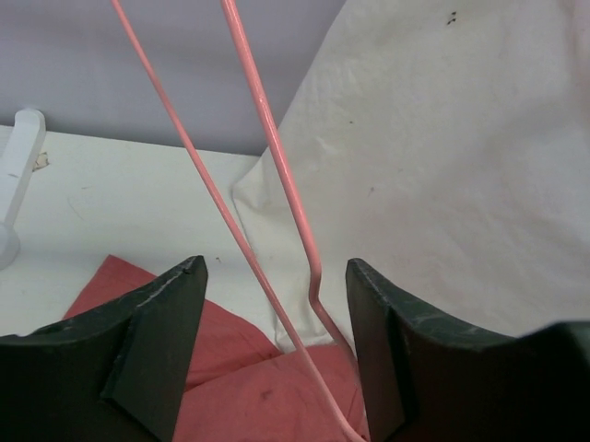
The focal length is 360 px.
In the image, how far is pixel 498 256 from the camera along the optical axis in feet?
0.817

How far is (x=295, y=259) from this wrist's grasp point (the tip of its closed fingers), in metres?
0.337

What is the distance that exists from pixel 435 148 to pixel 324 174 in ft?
0.480

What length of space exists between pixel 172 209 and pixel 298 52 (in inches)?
9.97

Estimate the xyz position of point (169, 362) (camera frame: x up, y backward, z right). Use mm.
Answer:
(-42, -109, -36)

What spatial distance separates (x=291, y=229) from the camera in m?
0.491

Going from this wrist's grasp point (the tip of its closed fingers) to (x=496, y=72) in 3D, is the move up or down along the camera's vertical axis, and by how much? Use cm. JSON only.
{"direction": "up", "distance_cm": 11.1}

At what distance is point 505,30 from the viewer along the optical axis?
21.2cm

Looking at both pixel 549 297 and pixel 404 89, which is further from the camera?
pixel 404 89

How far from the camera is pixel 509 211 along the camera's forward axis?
0.767 feet

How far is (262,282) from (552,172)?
34.0 cm

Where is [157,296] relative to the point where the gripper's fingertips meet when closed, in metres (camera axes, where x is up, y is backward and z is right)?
(-0.003, 0.049, -0.031)

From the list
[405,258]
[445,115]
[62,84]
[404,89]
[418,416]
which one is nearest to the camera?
[418,416]

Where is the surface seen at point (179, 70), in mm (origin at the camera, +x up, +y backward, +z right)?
(183, -426, -129)

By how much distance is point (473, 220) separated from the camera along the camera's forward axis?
26.5cm

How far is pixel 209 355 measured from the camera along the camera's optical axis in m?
0.418

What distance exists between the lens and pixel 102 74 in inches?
16.75

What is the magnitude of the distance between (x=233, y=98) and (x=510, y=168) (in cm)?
34.7

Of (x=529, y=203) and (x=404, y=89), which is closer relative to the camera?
(x=529, y=203)

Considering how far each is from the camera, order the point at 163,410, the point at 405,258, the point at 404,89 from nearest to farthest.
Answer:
the point at 163,410 < the point at 404,89 < the point at 405,258

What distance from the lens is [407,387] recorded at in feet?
0.246

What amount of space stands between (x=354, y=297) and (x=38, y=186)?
47.3cm

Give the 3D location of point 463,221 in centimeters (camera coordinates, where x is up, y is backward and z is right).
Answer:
(0.2, -27.6, 13.4)

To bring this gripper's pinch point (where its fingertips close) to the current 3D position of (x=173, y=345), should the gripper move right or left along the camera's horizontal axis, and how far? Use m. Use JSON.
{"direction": "left", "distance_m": 0.030}

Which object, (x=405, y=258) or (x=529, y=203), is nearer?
(x=529, y=203)

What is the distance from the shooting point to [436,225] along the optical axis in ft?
1.001
